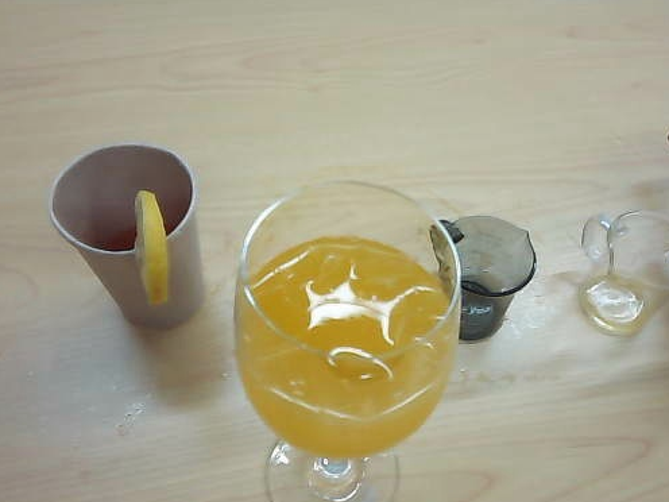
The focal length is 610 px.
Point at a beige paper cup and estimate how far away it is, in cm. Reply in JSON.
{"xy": [93, 194], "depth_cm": 34.3}
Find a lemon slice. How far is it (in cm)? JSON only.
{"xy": [150, 248], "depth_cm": 27.1}
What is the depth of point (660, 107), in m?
0.534
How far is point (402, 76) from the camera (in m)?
0.526
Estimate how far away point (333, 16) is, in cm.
56.1
